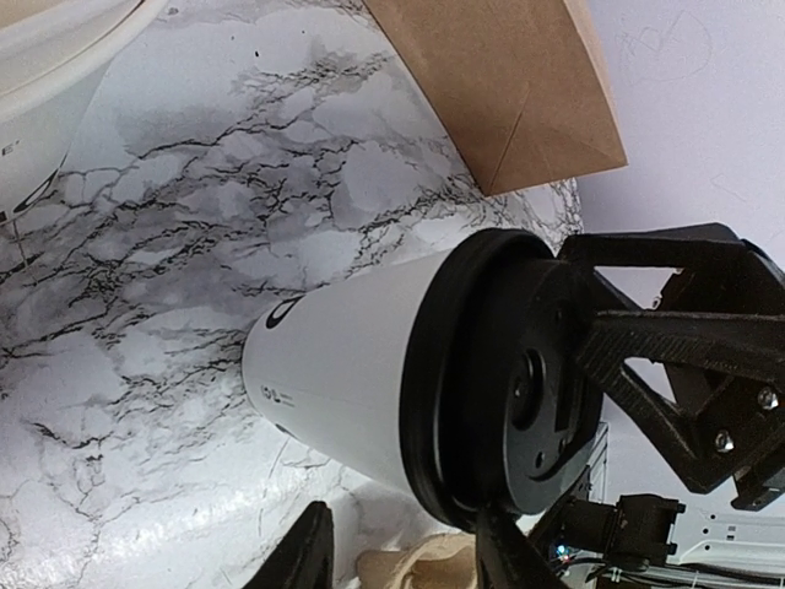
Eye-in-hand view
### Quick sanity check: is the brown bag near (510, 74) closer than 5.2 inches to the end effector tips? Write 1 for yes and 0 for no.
0

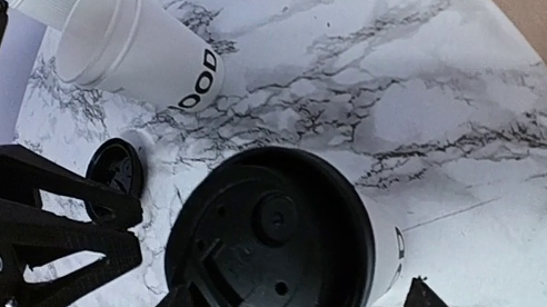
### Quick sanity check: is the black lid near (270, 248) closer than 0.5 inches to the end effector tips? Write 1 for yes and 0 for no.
0

